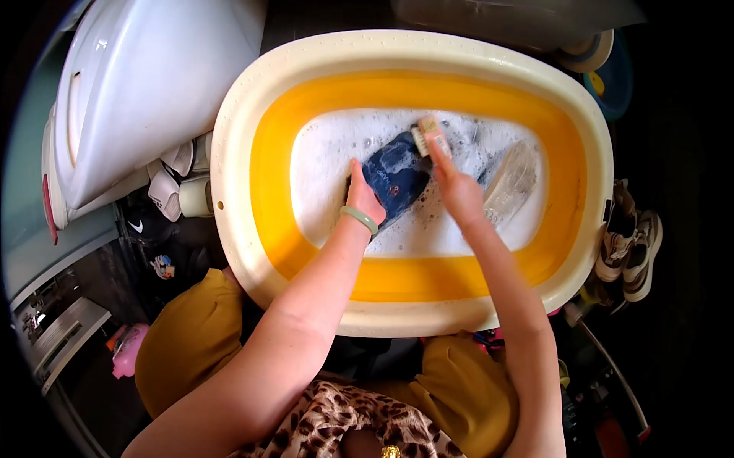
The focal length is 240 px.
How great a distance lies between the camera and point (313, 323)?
259 millimetres

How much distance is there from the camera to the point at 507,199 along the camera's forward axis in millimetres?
435

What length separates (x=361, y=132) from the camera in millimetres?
428

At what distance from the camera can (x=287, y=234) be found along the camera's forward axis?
453 millimetres

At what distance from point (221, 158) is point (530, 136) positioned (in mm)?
609

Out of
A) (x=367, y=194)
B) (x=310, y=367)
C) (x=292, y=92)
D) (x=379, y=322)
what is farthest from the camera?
(x=367, y=194)

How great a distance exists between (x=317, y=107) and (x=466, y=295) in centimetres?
44.2

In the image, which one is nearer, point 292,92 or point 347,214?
point 292,92

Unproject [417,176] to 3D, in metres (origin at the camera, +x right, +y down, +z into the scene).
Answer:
(0.119, -0.102, 0.449)

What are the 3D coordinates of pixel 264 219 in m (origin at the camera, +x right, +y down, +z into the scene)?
(-0.169, -0.014, 0.403)

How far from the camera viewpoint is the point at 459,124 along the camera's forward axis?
405 millimetres

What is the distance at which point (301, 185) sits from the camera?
459mm

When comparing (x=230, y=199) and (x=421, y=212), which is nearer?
(x=230, y=199)

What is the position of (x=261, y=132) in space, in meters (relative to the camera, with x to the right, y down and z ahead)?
(-0.155, -0.155, 0.335)

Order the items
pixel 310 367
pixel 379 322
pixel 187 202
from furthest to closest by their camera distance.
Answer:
1. pixel 187 202
2. pixel 379 322
3. pixel 310 367

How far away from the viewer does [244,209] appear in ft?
1.14

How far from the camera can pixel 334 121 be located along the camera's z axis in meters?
0.42

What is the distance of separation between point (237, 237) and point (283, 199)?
0.14 metres

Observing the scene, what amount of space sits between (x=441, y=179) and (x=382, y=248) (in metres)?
0.20

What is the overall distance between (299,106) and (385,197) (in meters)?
0.23

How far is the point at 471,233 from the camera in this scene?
35.0 cm

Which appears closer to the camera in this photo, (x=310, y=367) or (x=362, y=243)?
(x=310, y=367)

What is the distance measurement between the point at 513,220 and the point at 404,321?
333mm
